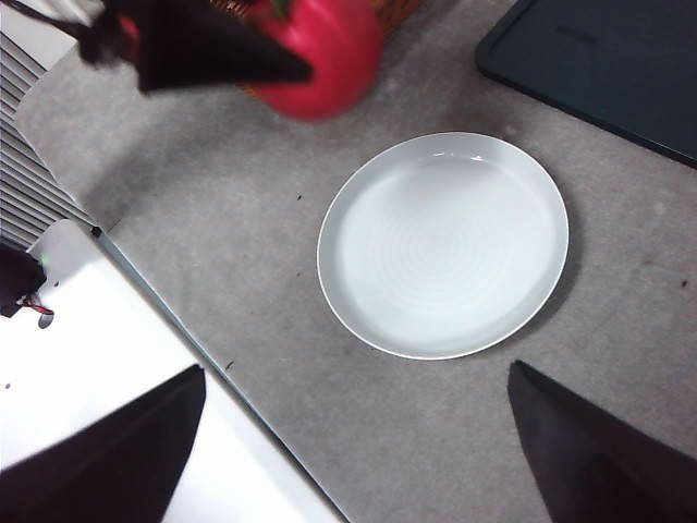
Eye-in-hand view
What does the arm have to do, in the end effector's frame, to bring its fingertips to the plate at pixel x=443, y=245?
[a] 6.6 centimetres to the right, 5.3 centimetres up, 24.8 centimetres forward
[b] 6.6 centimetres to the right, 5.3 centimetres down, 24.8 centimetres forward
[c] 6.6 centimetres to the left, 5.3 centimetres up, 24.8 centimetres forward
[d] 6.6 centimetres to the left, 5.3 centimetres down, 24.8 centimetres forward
b
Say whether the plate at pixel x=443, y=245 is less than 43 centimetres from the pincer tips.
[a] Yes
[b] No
a
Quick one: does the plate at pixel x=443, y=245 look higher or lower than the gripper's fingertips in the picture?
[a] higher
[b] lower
a
